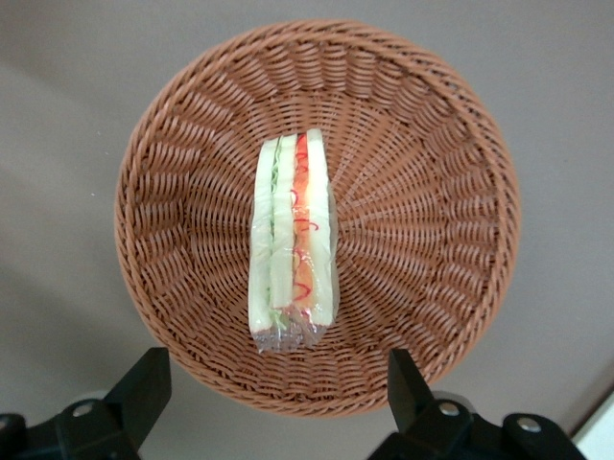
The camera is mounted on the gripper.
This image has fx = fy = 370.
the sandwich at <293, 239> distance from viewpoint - 0.223 m
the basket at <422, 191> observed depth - 0.301 m
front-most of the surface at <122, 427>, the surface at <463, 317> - the surface at <122, 427>
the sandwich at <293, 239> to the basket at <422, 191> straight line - 0.133 m
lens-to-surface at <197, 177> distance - 0.310 m
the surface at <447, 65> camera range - 0.244 m
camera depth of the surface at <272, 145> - 0.275 m
